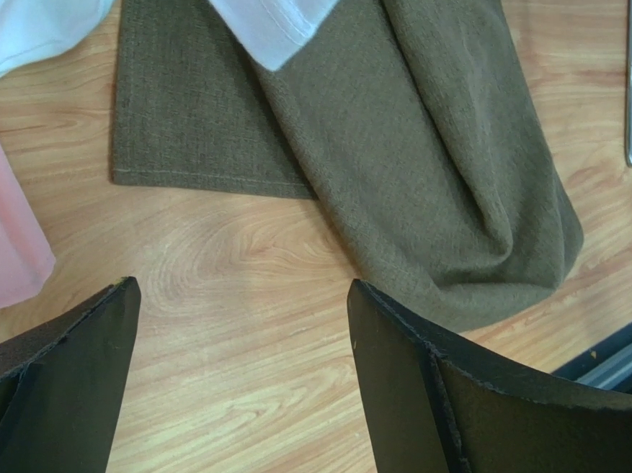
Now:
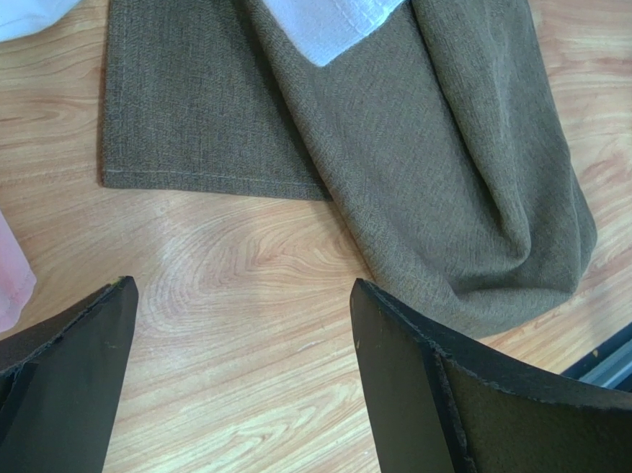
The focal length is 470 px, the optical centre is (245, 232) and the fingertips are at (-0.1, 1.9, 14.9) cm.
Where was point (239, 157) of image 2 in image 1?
[233, 160]
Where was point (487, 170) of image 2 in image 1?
[467, 172]
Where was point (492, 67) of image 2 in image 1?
[467, 79]
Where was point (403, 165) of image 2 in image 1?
[387, 169]
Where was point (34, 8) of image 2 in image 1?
[56, 35]
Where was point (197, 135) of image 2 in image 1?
[195, 141]
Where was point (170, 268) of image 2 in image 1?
[172, 255]
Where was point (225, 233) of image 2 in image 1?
[220, 226]
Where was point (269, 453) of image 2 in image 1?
[263, 428]
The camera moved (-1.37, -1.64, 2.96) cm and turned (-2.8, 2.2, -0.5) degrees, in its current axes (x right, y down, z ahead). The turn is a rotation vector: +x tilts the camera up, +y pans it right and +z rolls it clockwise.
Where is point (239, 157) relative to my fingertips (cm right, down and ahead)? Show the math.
Match in image 1: (233, 160)
Lens distortion: small
Without the rotation = (233, 160) rotated by (2.8, -2.2, 0.5) degrees = (215, 136)
Parallax in x = 215 - 239 = -24 px
Pixels from centre = 215 - 245 = -30 px
Depth = (focal length * move right - pixels from centre * move ahead) / parallax = (470 * (-1.37) - (-30) * 2.96) / (-24) = (-643.9 - (-88.8)) / (-24) = -555.1 / (-24) = 23.1 cm
Right of the camera = (x - centre x) * depth / focal length = (239 - 245) * 23.1 / 470 = -0.3 cm
Down from the camera = (y - centre y) * depth / focal length = (157 - 232) * 23.1 / 470 = -3.7 cm
Offset = (right, down, depth) - fingertips = (-0.3, -3.7, 23.1) - (-0.1, 1.9, 14.9) = (-0.2, -5.6, 8.2) cm
Would closing now pinch that exact spot? no
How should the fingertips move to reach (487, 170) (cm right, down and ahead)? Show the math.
Match in image 1: (467, 172)
Lens distortion: small
Without the rotation = (467, 172) rotated by (2.8, -2.2, 0.5) degrees = (447, 152)
Parallax in x = 447 - 487 = -40 px
Pixels from centre = 447 - 245 = 202 px
Depth = (focal length * move right - pixels from centre * move ahead) / parallax = (470 * (-1.37) - 202 * 2.96) / (-40) = (-643.9 - 597.92) / (-40) = -1241.82 / (-40) = 31.0 cm
Right of the camera: about 16.1 cm
Down from the camera: about -4.2 cm
Offset = (right, down, depth) - fingertips = (16.1, -4.2, 31.0) - (-0.1, 1.9, 14.9) = (16.2, -6.1, 16.1) cm
Would closing now pinch that exact spot? no
